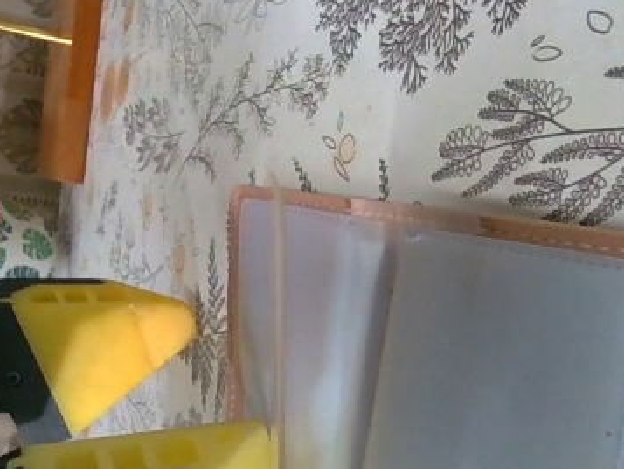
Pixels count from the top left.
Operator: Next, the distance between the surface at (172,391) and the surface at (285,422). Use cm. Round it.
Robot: approx 11 centimeters
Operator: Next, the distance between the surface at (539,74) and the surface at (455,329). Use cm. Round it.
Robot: approx 5 centimeters
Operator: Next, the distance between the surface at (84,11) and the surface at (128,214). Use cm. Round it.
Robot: approx 19 centimeters
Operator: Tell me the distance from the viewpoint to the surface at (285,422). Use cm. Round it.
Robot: About 18 centimeters from the camera.
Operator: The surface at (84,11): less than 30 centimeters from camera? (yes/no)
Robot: No.
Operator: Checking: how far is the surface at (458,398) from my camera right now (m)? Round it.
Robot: The surface at (458,398) sits about 0.13 meters away.
